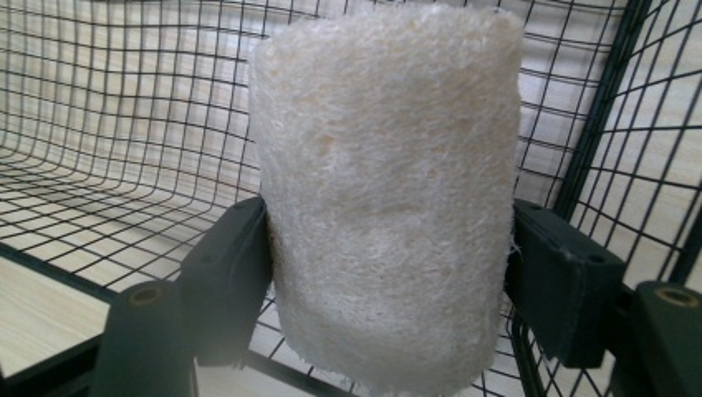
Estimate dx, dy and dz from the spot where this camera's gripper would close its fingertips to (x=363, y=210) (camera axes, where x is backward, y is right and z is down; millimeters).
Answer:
(51, -7, -4)

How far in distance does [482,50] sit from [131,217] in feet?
0.75

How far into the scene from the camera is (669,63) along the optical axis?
0.415ft

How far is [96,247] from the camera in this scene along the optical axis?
23.1 centimetres

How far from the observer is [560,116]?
0.14 m

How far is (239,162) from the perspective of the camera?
189mm

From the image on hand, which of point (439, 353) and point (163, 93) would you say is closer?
point (439, 353)

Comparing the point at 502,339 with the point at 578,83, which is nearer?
the point at 578,83

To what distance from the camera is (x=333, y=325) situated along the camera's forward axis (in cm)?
7.4

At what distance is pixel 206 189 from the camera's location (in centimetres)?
19.8

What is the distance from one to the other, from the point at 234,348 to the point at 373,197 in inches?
1.52

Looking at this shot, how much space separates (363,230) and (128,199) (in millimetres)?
206

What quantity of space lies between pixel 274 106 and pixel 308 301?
40mm

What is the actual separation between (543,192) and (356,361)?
0.11 meters

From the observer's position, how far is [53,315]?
0.25m

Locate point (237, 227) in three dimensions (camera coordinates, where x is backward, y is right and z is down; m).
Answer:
(-0.072, -0.022, 0.006)

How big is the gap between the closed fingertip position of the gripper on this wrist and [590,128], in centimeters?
9.3

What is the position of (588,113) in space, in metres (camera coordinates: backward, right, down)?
(-0.138, 0.092, -0.033)

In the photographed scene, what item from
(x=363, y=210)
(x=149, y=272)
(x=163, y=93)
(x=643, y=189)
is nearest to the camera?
(x=363, y=210)

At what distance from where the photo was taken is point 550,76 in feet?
0.46

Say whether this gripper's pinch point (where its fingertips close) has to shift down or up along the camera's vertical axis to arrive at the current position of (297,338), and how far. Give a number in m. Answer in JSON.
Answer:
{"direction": "down", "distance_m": 0.026}

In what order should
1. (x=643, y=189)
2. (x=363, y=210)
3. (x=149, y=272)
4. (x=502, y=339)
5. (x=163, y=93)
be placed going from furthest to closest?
(x=149, y=272) > (x=163, y=93) > (x=502, y=339) > (x=643, y=189) > (x=363, y=210)

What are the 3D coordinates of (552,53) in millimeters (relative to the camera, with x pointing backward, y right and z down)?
(-139, 79, -56)

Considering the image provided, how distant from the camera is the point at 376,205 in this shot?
6.1cm

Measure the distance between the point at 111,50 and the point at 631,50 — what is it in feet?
0.83

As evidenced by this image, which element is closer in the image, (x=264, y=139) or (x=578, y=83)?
(x=264, y=139)

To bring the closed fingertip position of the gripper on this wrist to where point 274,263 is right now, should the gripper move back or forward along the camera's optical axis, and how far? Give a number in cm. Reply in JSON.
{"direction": "back", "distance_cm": 3.0}
